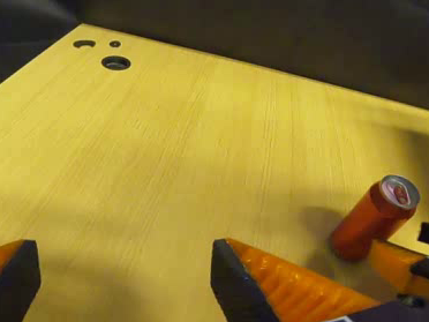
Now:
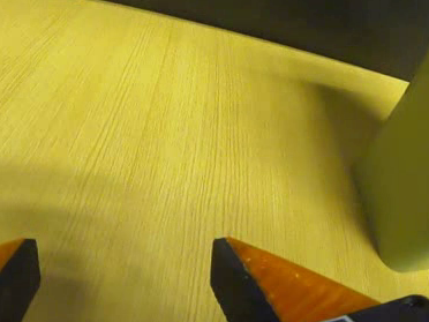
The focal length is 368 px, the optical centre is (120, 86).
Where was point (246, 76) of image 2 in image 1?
[352, 124]
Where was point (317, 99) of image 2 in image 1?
[408, 143]
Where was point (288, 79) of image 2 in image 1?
[385, 126]
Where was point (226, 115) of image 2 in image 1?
[347, 160]
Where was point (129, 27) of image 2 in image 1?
[259, 83]
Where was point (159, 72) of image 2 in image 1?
[292, 124]
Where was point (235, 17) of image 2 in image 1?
[345, 75]
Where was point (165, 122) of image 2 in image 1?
[306, 166]
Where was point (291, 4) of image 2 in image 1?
[389, 64]
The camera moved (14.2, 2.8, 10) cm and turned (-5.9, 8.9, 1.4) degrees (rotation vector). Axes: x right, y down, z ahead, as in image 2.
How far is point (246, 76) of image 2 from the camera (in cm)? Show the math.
Same point in image 1: (352, 124)
Lens distortion: too large to triangulate
Depth by eye ≈ 52.9 cm
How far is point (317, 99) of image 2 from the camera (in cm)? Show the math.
Same point in image 1: (408, 143)
Lens distortion: too large to triangulate
Depth by eye ≈ 50.7 cm
